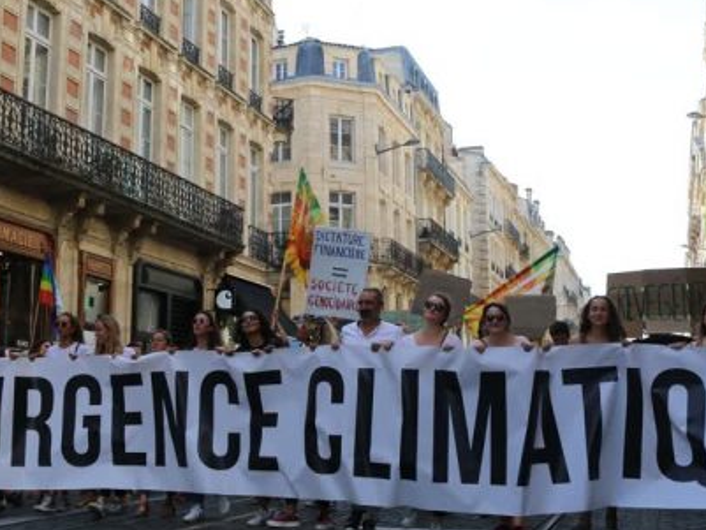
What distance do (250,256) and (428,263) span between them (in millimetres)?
23643

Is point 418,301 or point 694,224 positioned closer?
point 418,301

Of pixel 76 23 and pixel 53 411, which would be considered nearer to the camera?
pixel 53 411

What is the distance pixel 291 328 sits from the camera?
24.2 metres

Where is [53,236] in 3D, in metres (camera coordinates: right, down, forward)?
(-5.74, -0.54, 19.90)

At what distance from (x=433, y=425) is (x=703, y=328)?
2179 millimetres

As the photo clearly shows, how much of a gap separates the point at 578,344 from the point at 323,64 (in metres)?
41.1

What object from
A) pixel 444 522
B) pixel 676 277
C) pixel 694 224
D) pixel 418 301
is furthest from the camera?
pixel 694 224

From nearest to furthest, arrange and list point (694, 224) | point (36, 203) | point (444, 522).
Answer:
point (444, 522)
point (36, 203)
point (694, 224)

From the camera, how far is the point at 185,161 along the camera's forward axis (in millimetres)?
26370

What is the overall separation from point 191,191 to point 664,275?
49.3ft

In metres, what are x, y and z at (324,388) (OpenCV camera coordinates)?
(-0.22, 0.93, 8.00)

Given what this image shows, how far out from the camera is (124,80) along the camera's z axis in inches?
910

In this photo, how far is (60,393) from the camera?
28.5 feet

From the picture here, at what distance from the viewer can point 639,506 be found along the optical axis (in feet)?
23.6

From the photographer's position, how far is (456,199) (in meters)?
64.3

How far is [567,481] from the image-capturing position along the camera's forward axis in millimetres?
7261

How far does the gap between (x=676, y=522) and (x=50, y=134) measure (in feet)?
45.4

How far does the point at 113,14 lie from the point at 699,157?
159 ft

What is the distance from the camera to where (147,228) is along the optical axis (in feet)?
75.3

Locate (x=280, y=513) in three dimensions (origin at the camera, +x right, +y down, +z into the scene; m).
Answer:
(-0.58, 1.99, 8.48)

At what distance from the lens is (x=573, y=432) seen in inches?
290

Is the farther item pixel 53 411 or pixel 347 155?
pixel 347 155
